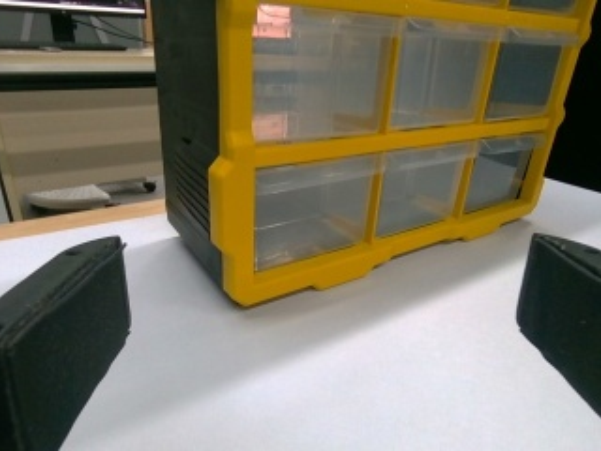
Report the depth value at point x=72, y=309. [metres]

0.068 m

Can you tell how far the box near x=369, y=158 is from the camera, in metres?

0.316 m

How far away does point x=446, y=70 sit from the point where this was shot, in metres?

0.340 m

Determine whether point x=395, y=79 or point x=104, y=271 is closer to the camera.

point x=104, y=271

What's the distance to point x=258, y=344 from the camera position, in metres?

0.269 m

